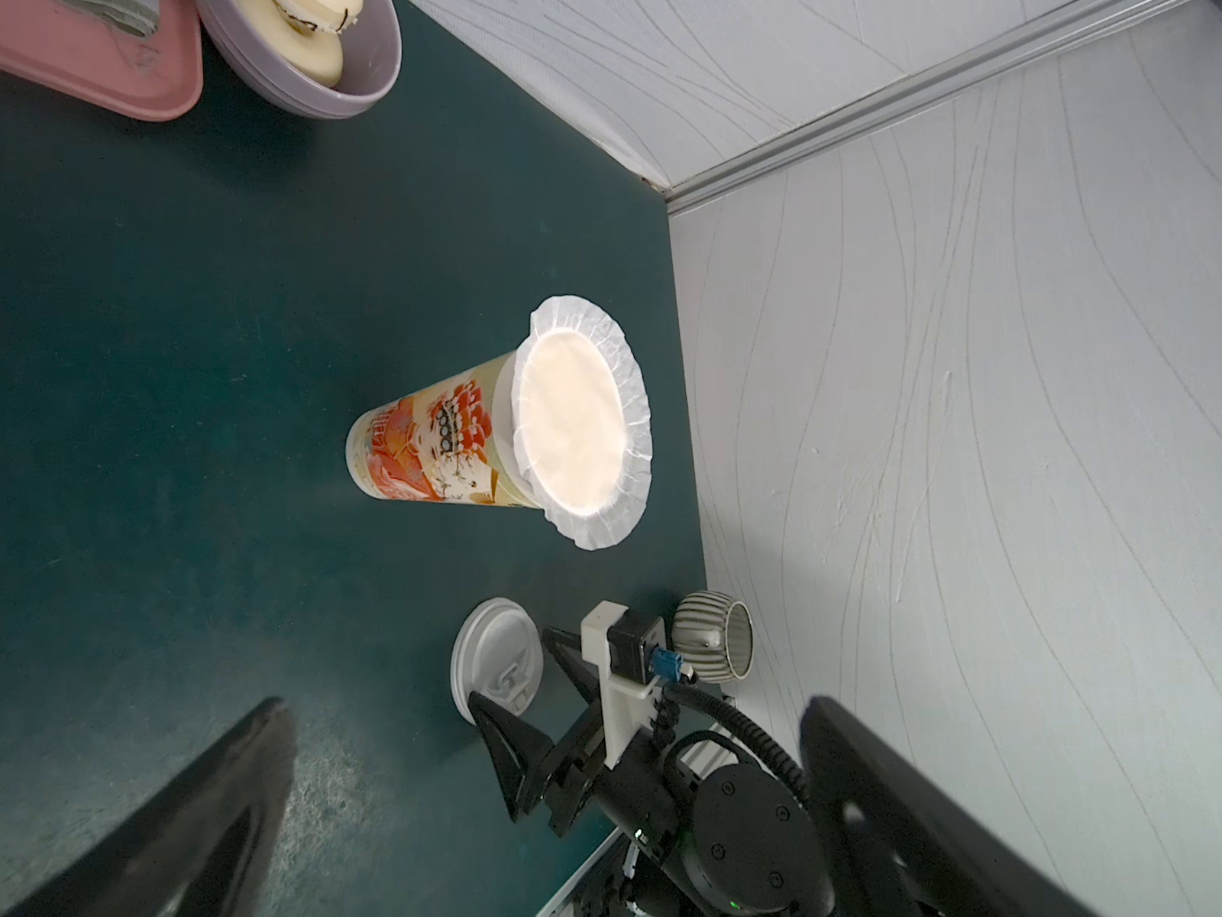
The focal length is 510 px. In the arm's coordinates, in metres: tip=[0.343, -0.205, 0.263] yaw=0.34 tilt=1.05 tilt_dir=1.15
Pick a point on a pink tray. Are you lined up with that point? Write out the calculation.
Pink tray: at (37, 40)
Going straight down, the gripper lands at: (158, 628)
Error right in the image ≈ -0.081 m
Error up in the image ≈ 0.249 m
Image right, in the arm's axes = (cos(yaw), sin(yaw)) = (cos(0.34), sin(0.34)) = (0.943, 0.333)
Image up, in the arm's axes = (-sin(yaw), cos(yaw)) = (-0.333, 0.943)
Move = error right × image right + error up × image up = -0.081 × (0.943, 0.333) + 0.249 × (-0.333, 0.943) = (-0.159, 0.208) m
New position = tip + move = (0.343, -0.205) + (-0.159, 0.208) = (0.184, 0.003) m
Distance to move = √((-0.159)² + 0.208²) = 0.262 m
Lined up (within 0.02 m)? 0.262 ≥ 0.02, so no
